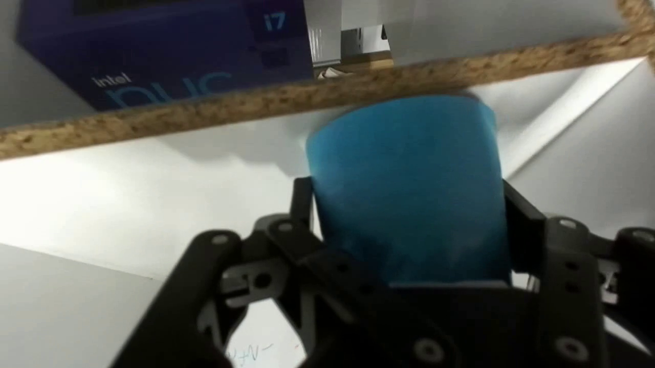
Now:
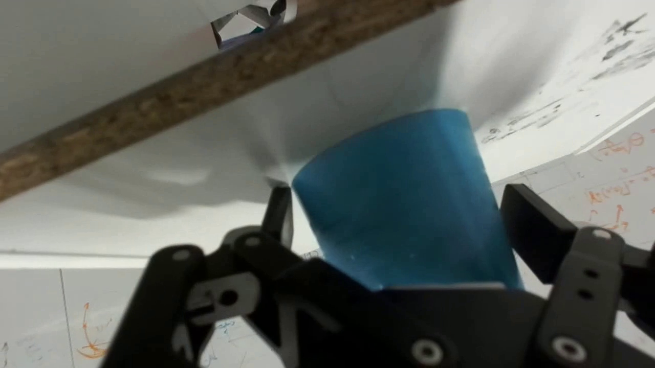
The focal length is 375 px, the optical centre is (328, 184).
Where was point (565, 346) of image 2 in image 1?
on the gripper
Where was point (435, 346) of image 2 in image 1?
on the gripper
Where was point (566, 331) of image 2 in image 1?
on the gripper
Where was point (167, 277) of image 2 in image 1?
on the gripper
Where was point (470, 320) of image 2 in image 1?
on the gripper
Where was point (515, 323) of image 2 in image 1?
on the gripper
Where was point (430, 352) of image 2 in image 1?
on the gripper
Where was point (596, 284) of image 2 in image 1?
on the gripper
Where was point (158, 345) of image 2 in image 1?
on the gripper
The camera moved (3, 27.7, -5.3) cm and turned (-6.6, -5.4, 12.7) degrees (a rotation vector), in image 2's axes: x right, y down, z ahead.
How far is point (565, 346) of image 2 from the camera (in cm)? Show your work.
Match in image 1: it moves with the camera, so can't triangulate
Depth ≈ 7.0 cm
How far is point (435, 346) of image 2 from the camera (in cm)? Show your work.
Match in image 1: it moves with the camera, so can't triangulate
Depth ≈ 6.9 cm
